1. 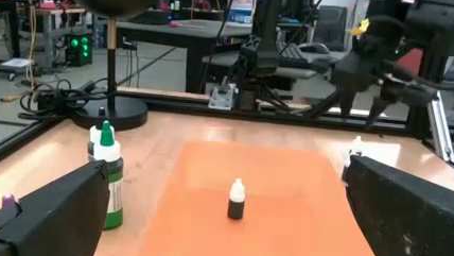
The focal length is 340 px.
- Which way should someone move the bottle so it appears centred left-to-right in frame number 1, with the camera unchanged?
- Right.
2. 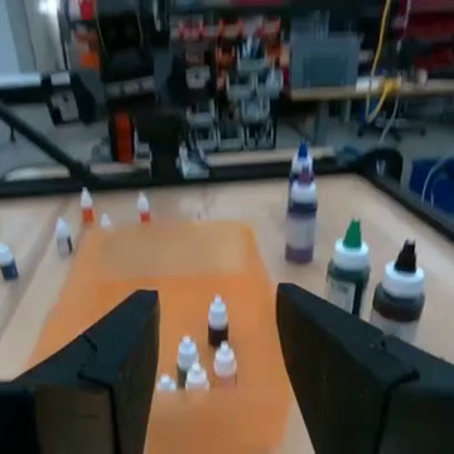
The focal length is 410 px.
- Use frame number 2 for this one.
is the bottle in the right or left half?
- Right.
